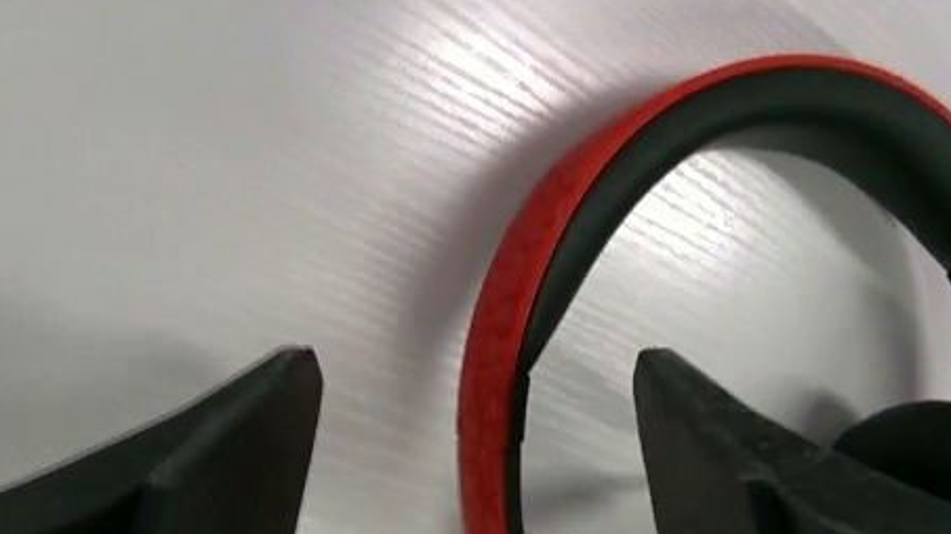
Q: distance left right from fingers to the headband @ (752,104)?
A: 6 cm right, approximately.
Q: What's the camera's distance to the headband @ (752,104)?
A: Depth: 19 cm.
